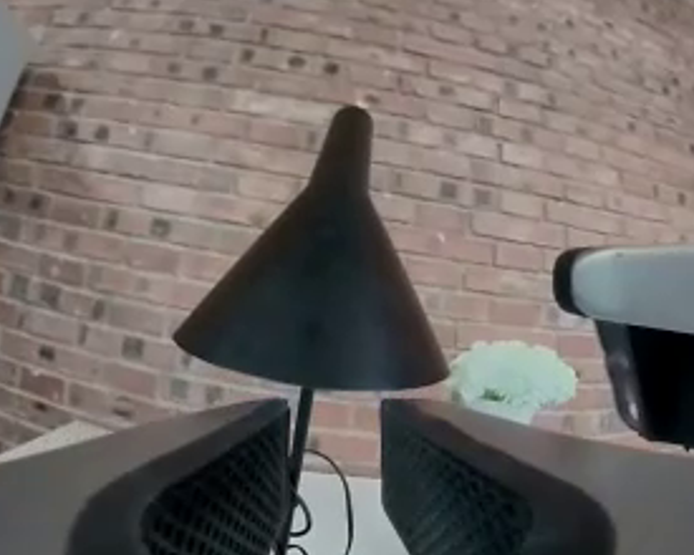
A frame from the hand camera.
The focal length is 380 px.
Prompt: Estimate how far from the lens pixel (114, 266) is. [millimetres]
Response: 663

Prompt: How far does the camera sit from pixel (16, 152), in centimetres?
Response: 63.4

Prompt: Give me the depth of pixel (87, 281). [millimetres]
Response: 653

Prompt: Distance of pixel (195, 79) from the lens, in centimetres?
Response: 70.1

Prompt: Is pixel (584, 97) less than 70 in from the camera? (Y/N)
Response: Y

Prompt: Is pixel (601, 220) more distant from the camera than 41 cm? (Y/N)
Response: Y

